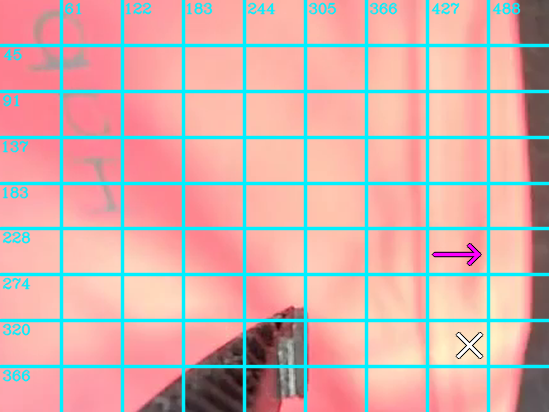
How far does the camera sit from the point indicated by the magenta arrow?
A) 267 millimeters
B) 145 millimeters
B

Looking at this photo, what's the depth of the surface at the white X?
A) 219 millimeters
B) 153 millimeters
B

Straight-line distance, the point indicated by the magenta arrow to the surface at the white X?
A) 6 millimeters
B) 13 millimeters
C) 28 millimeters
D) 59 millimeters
C

